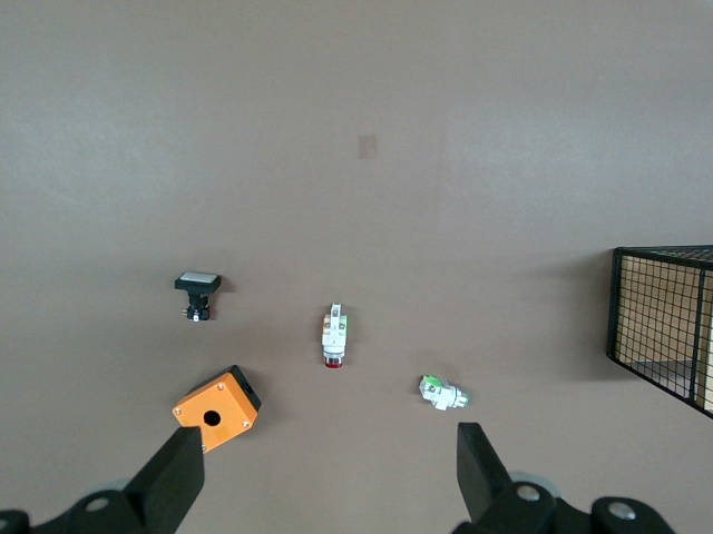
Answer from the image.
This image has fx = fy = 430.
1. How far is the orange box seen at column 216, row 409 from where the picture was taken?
21.2 inches
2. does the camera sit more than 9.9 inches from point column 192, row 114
yes
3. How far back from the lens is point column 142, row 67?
21.0 inches
